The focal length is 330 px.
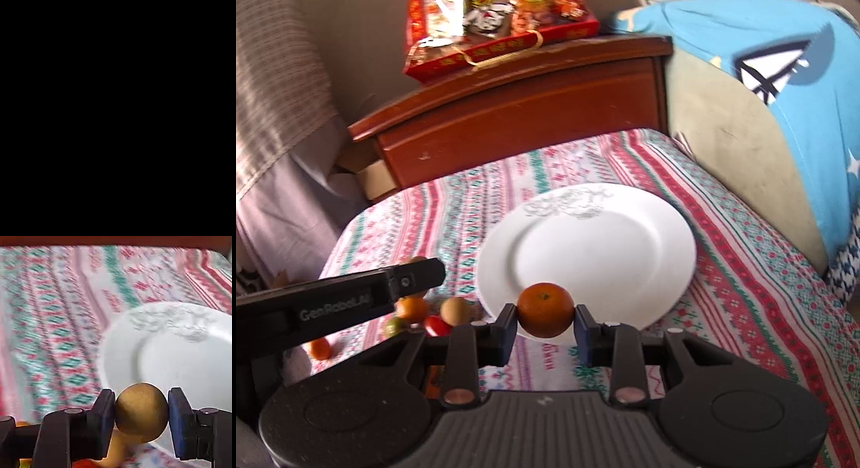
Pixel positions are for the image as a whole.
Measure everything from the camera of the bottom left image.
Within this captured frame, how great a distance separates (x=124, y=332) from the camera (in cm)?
31.7

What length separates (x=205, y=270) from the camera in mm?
473

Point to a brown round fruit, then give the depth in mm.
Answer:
(142, 413), 142 mm

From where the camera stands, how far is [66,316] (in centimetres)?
32.7

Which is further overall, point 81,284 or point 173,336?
point 81,284

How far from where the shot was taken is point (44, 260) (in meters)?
0.38

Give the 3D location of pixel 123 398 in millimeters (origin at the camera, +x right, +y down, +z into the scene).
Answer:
(3, 21, 146)

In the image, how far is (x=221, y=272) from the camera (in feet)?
1.56

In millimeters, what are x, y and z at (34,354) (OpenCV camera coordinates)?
(-72, 3, 286)

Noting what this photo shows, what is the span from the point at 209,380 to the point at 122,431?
178mm

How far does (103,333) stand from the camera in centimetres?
32.7

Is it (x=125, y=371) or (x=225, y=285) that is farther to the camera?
(x=225, y=285)

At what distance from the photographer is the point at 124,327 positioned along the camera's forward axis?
12.62 inches

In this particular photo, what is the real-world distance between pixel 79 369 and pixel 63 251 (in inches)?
6.87

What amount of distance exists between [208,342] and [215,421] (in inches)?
10.13

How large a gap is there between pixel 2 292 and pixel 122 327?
0.447 ft

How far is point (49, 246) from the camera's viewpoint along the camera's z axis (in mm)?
379

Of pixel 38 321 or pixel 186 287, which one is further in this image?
pixel 186 287
